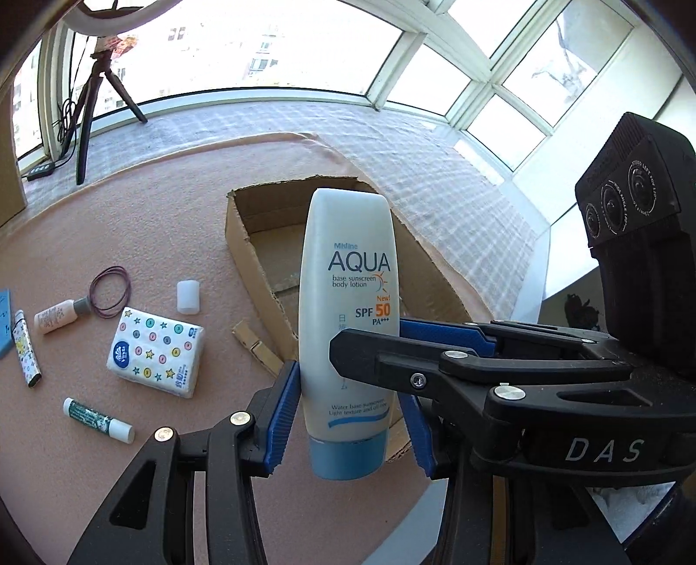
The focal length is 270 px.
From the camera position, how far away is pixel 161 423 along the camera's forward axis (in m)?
0.152

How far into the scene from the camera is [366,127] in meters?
0.599

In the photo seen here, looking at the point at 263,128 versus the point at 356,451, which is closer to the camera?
the point at 356,451

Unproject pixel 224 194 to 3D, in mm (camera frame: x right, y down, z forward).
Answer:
(-153, -123, 290)

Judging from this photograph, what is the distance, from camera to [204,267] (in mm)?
235

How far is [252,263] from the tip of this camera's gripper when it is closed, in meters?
0.111

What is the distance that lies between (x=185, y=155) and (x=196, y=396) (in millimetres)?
327

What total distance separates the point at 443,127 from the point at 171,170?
1.234 metres

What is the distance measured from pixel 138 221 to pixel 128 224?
0.013 meters

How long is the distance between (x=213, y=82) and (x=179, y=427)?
2.016ft

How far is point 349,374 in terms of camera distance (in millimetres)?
92

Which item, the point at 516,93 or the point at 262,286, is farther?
the point at 516,93

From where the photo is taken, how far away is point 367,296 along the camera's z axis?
10.2cm

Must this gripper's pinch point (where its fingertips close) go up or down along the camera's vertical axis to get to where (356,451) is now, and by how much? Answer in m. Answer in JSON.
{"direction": "down", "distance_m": 0.033}

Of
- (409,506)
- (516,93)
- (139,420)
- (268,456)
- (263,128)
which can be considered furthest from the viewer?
(516,93)

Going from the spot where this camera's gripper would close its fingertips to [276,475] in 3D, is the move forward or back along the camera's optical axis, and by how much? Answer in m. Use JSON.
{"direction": "forward", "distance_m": 0.039}

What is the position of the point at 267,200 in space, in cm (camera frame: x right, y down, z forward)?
(-8.1, -9.4, 24.8)

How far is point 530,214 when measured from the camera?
91.8cm

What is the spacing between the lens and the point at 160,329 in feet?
0.537

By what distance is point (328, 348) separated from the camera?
3.97 inches

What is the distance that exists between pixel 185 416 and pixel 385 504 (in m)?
0.186

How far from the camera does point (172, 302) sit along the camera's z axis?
0.671ft

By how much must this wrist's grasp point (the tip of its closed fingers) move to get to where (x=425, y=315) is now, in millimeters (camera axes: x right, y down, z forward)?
(85, -11, 161)

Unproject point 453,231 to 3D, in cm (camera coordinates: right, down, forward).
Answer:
(20.0, -12.0, 47.9)

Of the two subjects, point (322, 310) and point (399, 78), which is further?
point (399, 78)

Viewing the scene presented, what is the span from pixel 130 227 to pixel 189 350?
17.4cm

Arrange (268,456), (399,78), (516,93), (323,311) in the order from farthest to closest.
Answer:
(516,93)
(399,78)
(323,311)
(268,456)
